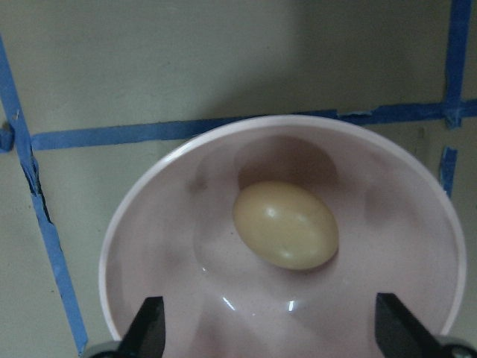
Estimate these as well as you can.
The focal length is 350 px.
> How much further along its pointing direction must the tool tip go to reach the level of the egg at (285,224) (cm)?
1.2 cm
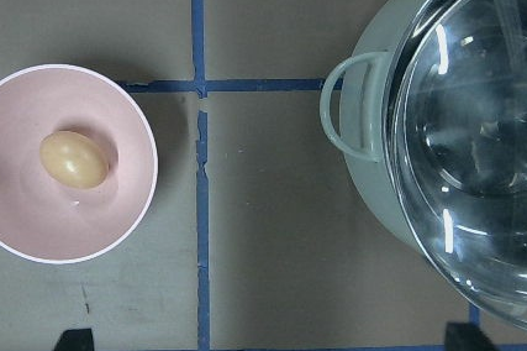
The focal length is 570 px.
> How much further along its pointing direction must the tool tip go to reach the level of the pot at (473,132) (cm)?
30.2 cm
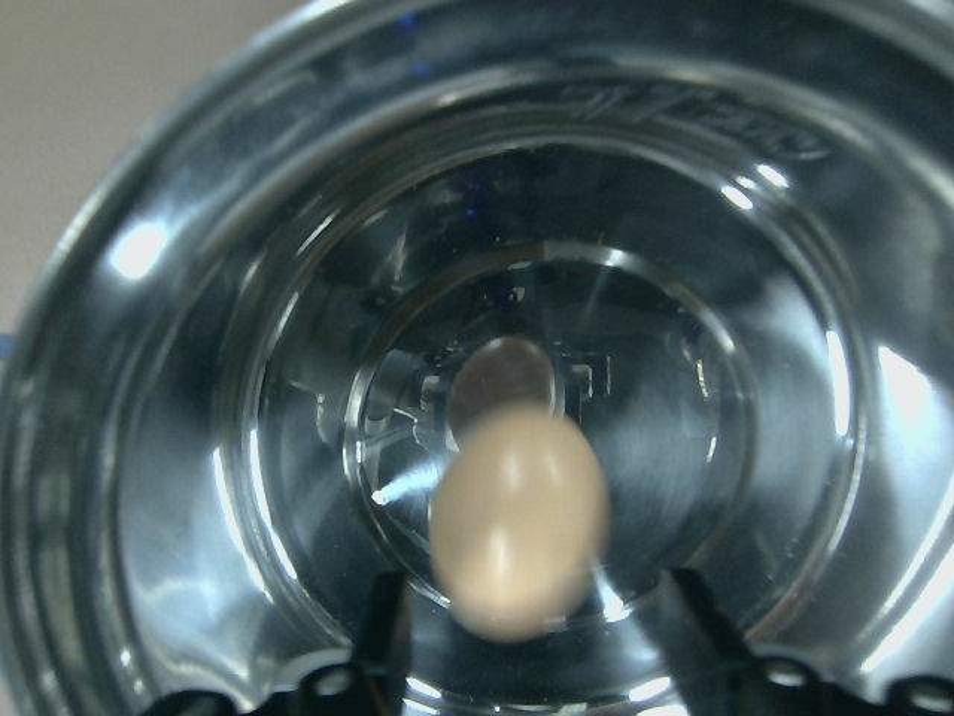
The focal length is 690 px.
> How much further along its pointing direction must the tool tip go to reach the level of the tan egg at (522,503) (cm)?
1.8 cm
